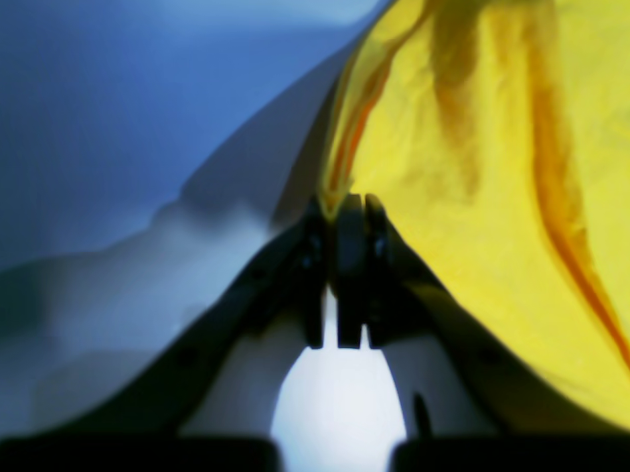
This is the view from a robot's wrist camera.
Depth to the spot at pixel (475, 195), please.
~6.2 inches
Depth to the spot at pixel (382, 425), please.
~6.9 inches
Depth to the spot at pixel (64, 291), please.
~4.8 inches
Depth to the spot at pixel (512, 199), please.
~6.4 inches
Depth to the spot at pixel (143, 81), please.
~4.7 inches
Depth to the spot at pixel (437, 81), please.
~6.0 inches
